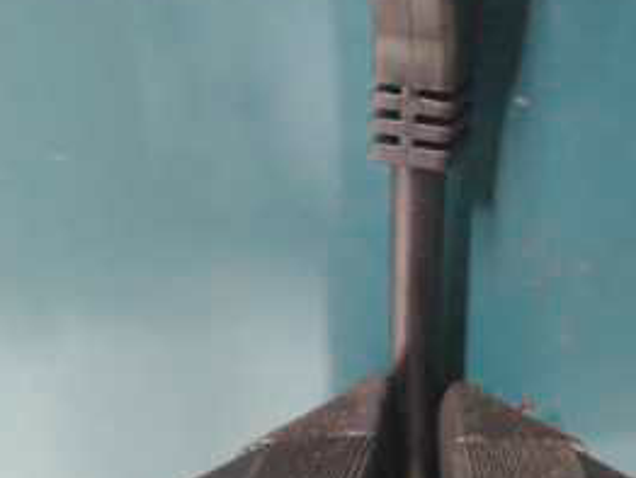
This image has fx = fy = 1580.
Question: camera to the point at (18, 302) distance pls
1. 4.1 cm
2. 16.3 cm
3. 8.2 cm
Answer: 2

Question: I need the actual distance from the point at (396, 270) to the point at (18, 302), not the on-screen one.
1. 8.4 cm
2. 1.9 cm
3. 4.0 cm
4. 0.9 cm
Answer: 3

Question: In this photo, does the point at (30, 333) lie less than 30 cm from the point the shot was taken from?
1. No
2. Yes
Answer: 2

